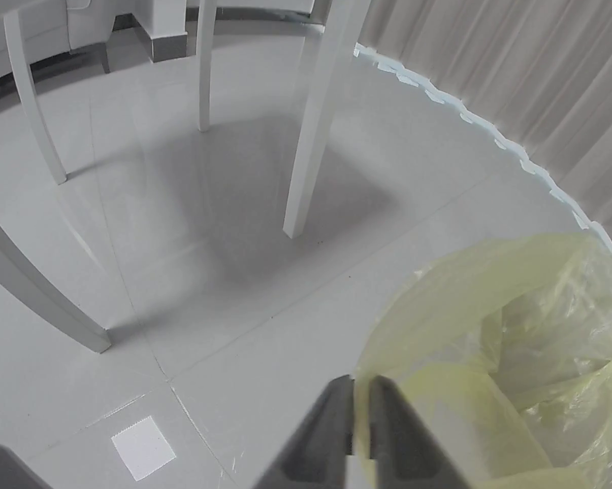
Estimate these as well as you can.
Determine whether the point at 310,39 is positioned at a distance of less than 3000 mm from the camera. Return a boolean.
True
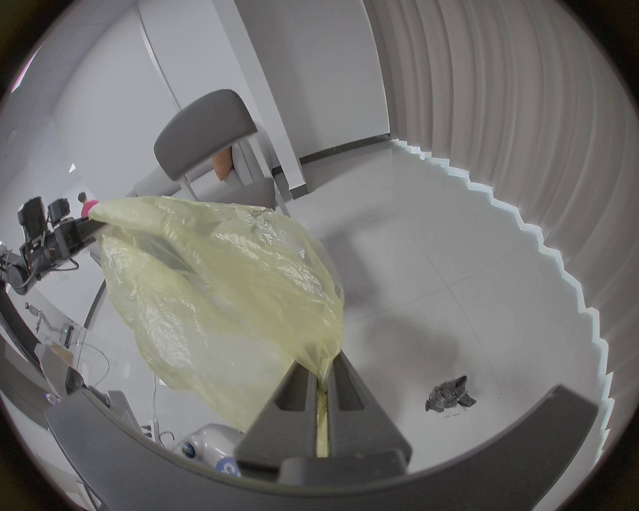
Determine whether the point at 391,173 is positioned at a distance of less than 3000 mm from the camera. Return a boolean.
True
